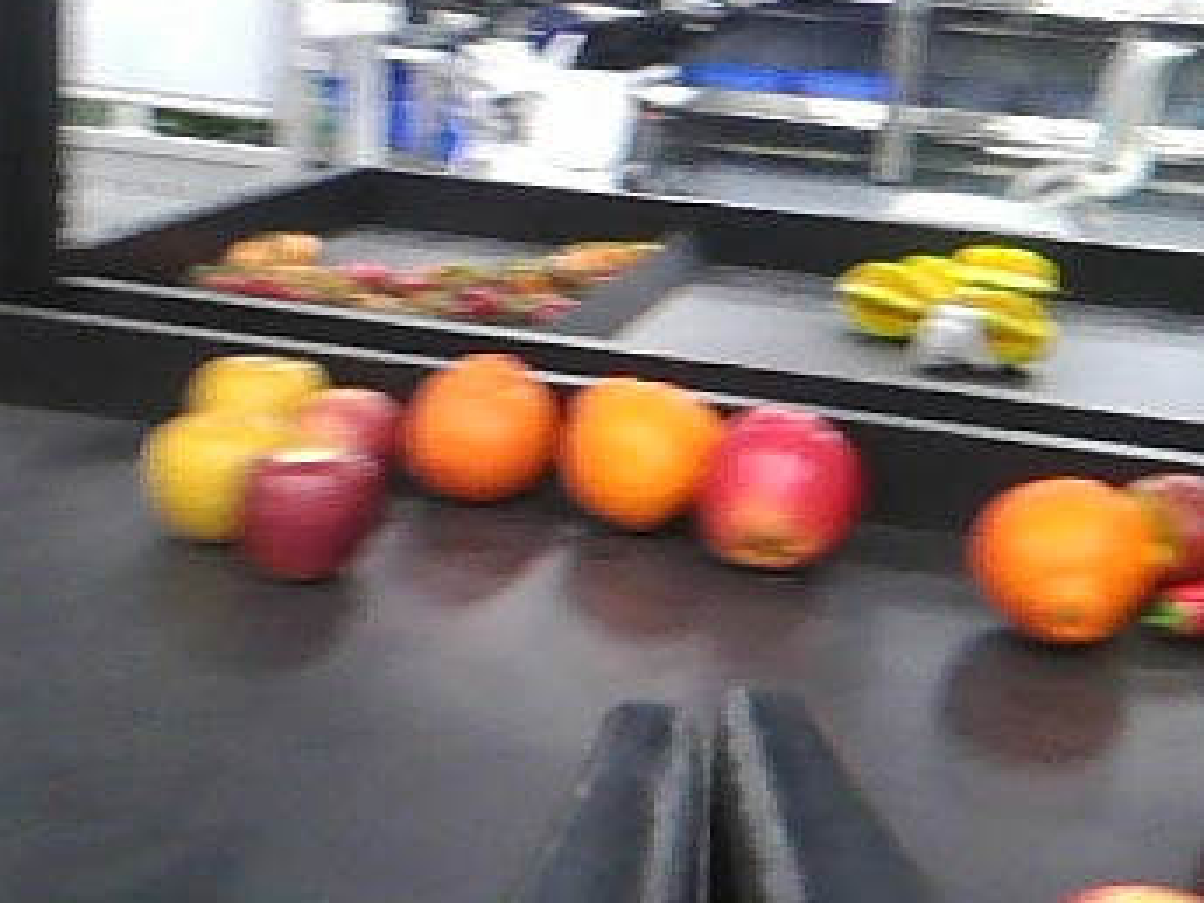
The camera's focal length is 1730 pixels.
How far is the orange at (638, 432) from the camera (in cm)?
107.1
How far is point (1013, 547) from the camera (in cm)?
93.6
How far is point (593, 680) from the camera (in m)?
0.859
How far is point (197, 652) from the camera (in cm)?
85.4
